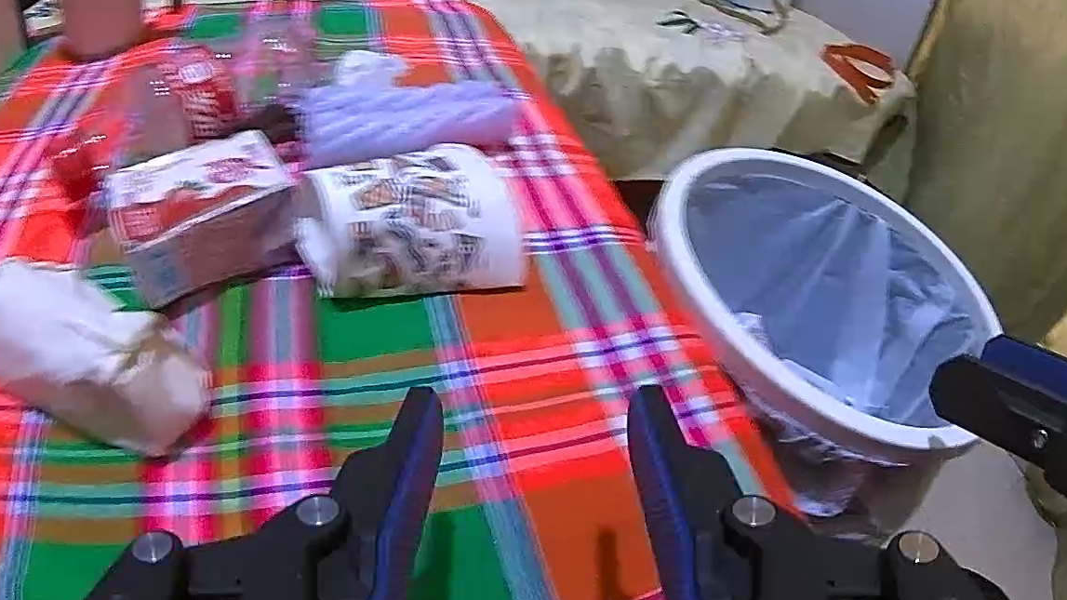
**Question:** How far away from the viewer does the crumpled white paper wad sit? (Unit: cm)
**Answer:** About 12.4 centimetres.

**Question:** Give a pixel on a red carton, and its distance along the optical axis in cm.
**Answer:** (197,214), 18.1 centimetres

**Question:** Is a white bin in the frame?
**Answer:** Yes.

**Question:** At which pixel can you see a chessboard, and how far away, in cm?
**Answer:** Not in frame.

